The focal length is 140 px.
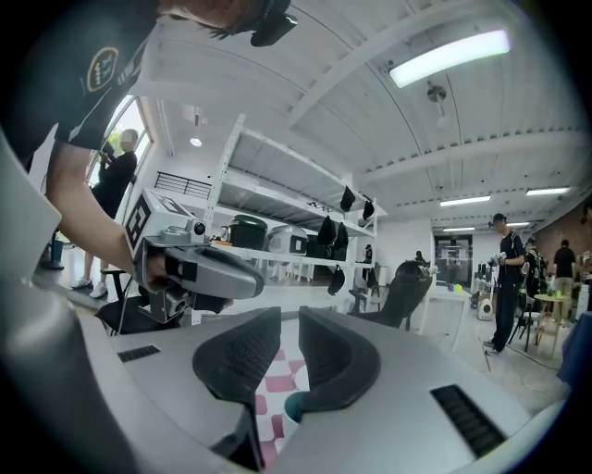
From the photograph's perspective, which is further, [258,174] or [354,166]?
[354,166]

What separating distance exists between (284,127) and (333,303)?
2.309 metres

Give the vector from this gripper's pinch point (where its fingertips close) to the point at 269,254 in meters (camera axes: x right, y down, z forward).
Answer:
(-0.177, 0.073, 0.834)

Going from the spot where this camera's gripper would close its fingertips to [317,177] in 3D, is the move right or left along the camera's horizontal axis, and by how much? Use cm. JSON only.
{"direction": "right", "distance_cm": 22.4}

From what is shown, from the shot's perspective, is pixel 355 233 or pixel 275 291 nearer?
pixel 275 291

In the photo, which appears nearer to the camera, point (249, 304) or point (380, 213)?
point (249, 304)

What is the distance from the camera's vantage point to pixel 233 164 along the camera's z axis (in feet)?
4.134

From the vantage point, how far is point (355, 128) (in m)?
1.655

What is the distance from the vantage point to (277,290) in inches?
57.18

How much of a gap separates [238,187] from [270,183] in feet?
2.687

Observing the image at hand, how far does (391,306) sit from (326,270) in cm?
385.9

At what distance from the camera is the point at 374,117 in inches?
54.87

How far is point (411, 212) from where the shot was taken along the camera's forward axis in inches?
147.03

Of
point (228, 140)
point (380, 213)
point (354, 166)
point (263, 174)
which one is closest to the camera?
point (228, 140)

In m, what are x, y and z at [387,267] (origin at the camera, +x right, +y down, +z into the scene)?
(3.352, 1.164, 4.587)

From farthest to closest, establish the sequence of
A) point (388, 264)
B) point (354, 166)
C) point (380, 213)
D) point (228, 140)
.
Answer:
1. point (388, 264)
2. point (380, 213)
3. point (354, 166)
4. point (228, 140)

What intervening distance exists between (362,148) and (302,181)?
57.44 inches

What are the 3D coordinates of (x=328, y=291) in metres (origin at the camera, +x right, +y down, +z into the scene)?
(0.309, 0.532, 1.269)

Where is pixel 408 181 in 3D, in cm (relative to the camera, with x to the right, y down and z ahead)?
(251.0, -120.8, 253.2)

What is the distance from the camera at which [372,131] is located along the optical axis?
1.644 meters

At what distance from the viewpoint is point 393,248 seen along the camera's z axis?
15.039 ft

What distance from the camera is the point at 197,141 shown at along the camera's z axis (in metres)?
4.248

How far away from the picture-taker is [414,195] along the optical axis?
299.5 centimetres

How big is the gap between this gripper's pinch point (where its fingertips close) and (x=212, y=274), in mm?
74

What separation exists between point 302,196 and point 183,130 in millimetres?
5725

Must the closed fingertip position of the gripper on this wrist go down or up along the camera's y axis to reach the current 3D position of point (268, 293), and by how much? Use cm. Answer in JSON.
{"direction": "down", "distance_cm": 49.7}

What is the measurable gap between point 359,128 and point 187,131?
588.6 centimetres
